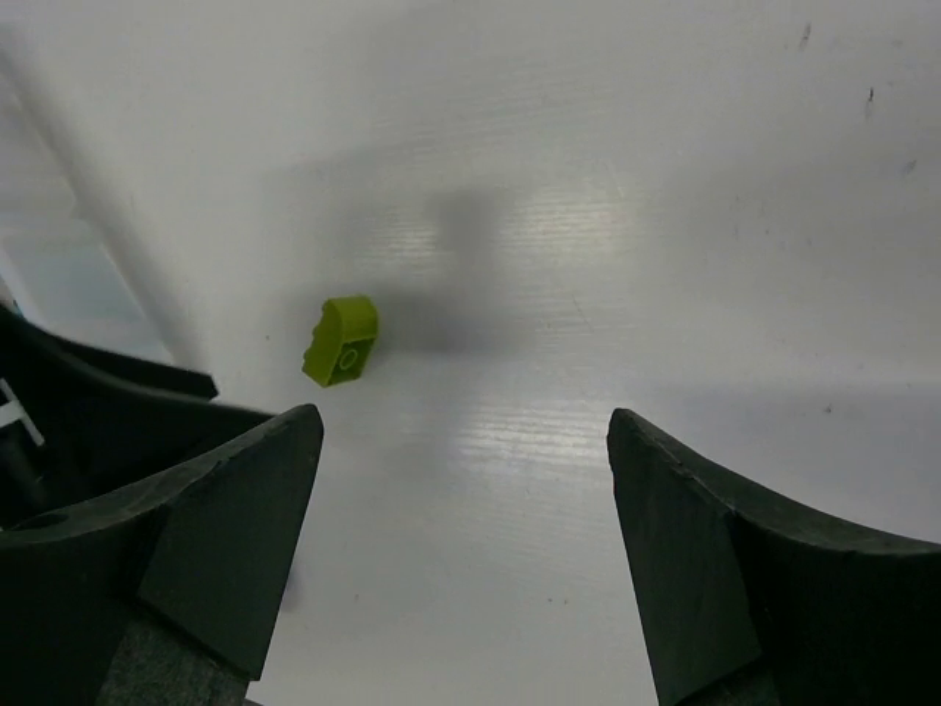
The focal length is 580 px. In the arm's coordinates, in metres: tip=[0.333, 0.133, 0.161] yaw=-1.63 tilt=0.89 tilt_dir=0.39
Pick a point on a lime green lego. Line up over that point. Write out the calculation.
Lime green lego: at (347, 330)
Where the gripper would land: (617, 360)
Error right in the picture ≈ -0.144 m
Error up in the picture ≈ 0.013 m
Picture right, in the arm's axes = (cos(yaw), sin(yaw)) = (cos(-1.63), sin(-1.63)) = (-0.059, -0.998)
Picture up, in the arm's axes = (-sin(yaw), cos(yaw)) = (0.998, -0.059)
Move = error right × picture right + error up × picture up = -0.144 × (-0.059, -0.998) + 0.013 × (0.998, -0.059) = (0.021, 0.143) m
Target = tip + move = (0.333, 0.133) + (0.021, 0.143) = (0.354, 0.276) m
Length of the move = √(0.021² + 0.143²) = 0.145 m
Lined up before moving (within 0.02 m)? 0.145 ≥ 0.02, so no
